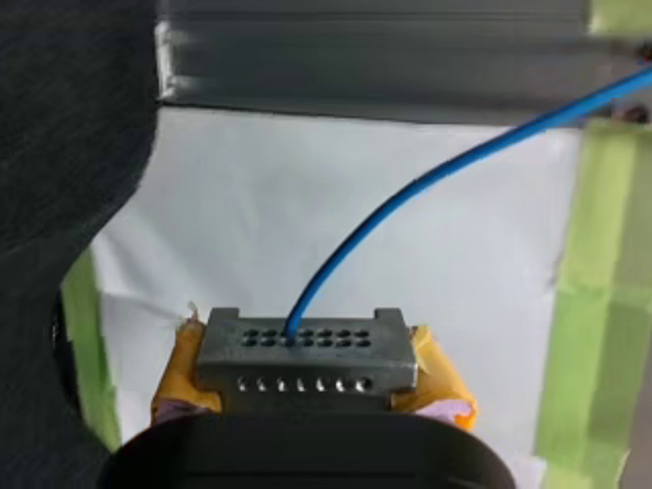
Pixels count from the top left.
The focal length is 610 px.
Estimate how far from the lens the spot at pixel (111, 214) is. (in millimeters)
487 mm

In terms of distance to the camera, which is greater: the spot at pixel (51, 294) or the spot at pixel (585, 202)?
The spot at pixel (51, 294)

What's the camera's distance to the spot at pixel (123, 335) in millimeters?
544 mm

How distant is the spot at pixel (123, 335) from the spot at pixel (111, 214) in millimeters?
120 mm

The spot at pixel (78, 257) and the spot at pixel (581, 435): which of them is farther from the lens?
The spot at pixel (78, 257)

Distance of the spot at pixel (408, 247) from the lens in millimeters?
389 mm

distance the spot at pixel (581, 435) and the spot at pixel (408, 247)
(in millimeters)
153 mm

For the log: distance between the spot at pixel (78, 257) and the spot at pixel (51, 294) in millimeters?
47 mm

